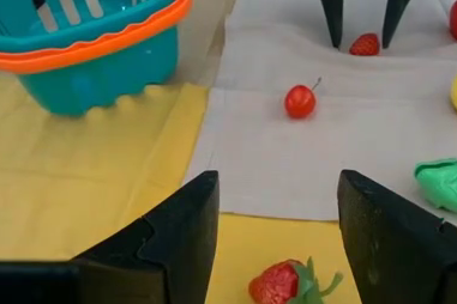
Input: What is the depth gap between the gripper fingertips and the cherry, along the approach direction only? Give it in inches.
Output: Approx. 7.6 in.
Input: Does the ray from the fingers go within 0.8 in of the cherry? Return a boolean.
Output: False
